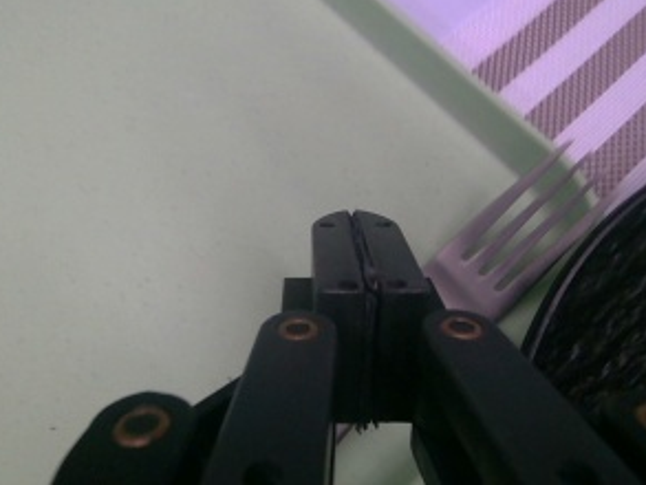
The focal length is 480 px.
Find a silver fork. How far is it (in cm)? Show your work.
Location: (481, 270)
Edge pixels: (489, 205), (550, 266)
Span in the image = sqrt((550 - 489)^2 + (266 - 205)^2) = 86 px
Physical span ≈ 2.4 cm
Distance = focal length * physical span / span in the image = 480 * 2.4 / 86 = 13.4 cm
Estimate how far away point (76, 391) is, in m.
0.129
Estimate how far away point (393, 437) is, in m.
0.122
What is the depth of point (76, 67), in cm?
16.0
